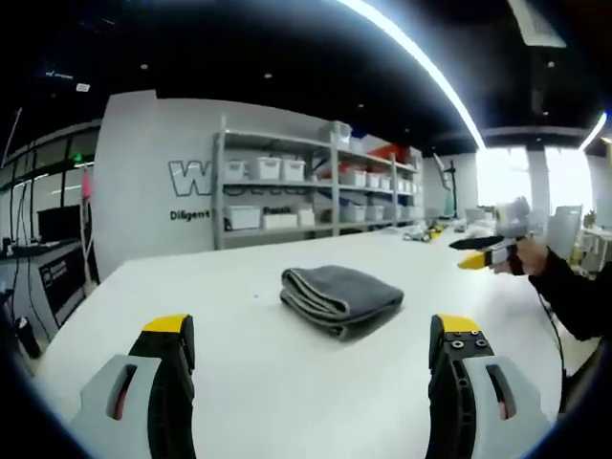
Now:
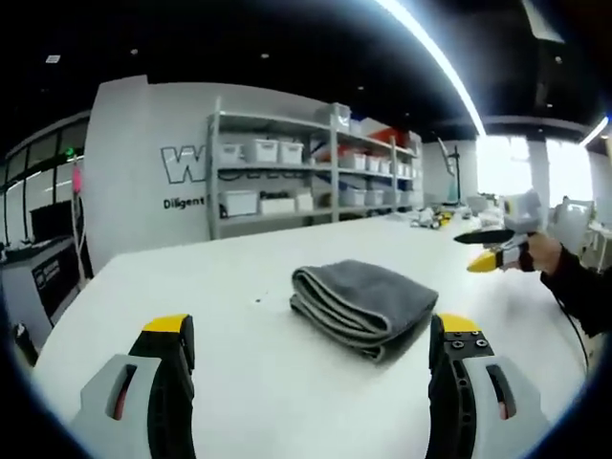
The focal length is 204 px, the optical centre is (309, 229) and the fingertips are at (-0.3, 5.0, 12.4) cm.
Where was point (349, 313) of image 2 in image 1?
[321, 301]
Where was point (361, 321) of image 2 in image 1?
[329, 306]
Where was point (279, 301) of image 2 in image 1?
[272, 297]
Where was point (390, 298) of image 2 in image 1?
[355, 291]
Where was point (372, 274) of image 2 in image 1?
[345, 275]
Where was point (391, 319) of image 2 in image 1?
[351, 305]
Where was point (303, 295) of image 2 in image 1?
[289, 289]
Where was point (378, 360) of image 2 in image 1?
[342, 337]
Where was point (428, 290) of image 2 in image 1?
[393, 288]
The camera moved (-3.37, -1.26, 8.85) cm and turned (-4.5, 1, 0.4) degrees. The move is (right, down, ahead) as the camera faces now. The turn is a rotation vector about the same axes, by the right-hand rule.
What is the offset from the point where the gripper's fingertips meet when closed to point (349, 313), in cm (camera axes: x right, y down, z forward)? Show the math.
In image 1: (321, 301)
Lens distortion: too large to triangulate
Depth by eye ≈ 22.4 cm
Right of the camera ≈ 4.8 cm
Down from the camera ≈ 10.0 cm
Offset = (right, down, depth) − fingertips = (4.8, 10.0, 22.4) − (-0.3, 5.0, 12.4) = (5.1, 5.0, 10.0) cm
Is that point where the fingertips would close? no
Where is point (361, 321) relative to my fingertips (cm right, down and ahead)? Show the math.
In image 1: (329, 306)
Lens distortion: too large to triangulate
Depth by eye ≈ 20.7 cm
Right of the camera ≈ 5.9 cm
Down from the camera ≈ 10.4 cm
Offset = (right, down, depth) − fingertips = (5.9, 10.4, 20.7) − (-0.3, 5.0, 12.4) = (6.2, 5.4, 8.3) cm
Is that point where the fingertips would close? no
